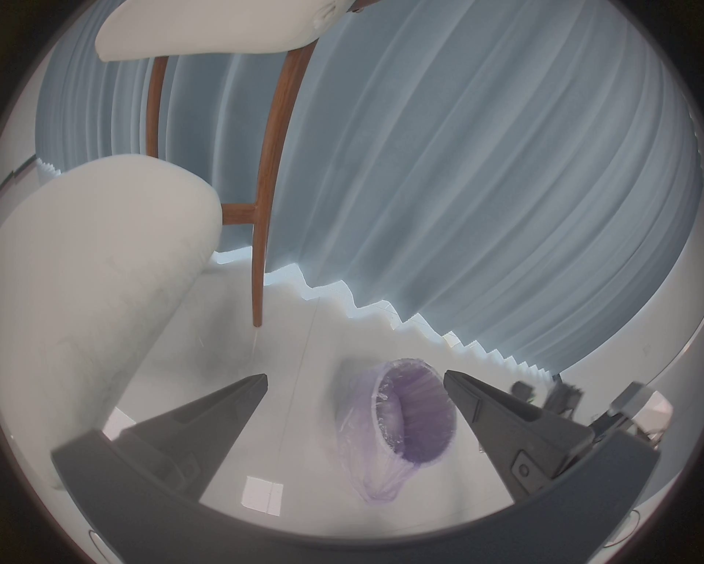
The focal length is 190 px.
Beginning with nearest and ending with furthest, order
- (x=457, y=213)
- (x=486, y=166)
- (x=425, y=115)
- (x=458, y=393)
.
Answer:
(x=458, y=393) < (x=425, y=115) < (x=486, y=166) < (x=457, y=213)

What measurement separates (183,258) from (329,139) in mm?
446

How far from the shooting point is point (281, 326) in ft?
1.893

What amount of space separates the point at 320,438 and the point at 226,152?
2.590 feet

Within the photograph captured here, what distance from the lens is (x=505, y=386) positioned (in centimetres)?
84.8

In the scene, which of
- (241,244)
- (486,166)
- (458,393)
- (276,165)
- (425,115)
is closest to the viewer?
(458,393)

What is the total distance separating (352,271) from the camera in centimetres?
72.7

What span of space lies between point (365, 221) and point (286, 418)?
58.8cm

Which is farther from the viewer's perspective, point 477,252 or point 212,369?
point 477,252

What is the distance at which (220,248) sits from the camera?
0.596m

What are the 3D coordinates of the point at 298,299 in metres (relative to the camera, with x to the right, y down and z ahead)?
(-0.194, 0.061, 0.673)

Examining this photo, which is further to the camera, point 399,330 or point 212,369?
point 399,330

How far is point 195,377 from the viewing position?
0.367 metres

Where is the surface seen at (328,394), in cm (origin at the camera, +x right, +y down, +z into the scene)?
(-6.8, 32.4, 50.3)

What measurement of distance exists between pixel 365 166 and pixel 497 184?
15.62 inches

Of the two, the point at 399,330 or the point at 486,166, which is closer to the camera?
the point at 486,166

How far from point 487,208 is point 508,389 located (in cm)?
107.6

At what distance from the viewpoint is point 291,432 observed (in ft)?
1.286

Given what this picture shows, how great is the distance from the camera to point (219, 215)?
0.616 ft

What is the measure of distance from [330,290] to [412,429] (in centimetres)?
56.0

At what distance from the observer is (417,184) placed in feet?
1.572

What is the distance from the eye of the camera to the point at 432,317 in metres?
0.833

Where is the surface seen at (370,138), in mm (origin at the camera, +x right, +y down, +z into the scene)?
(40, -323, 367)
